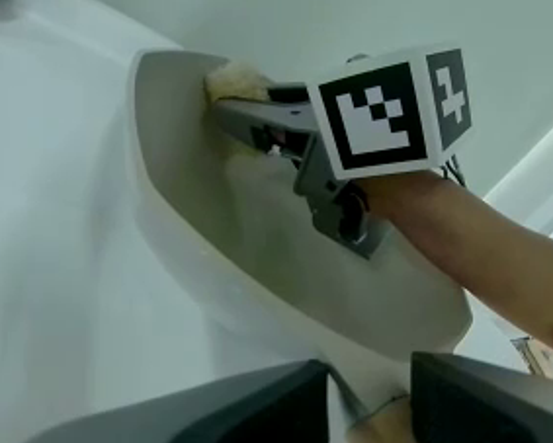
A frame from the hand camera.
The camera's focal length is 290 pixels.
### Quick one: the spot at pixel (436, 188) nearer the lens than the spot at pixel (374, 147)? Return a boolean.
False

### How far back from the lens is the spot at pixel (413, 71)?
119 mm.

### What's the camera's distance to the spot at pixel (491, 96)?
600 mm.

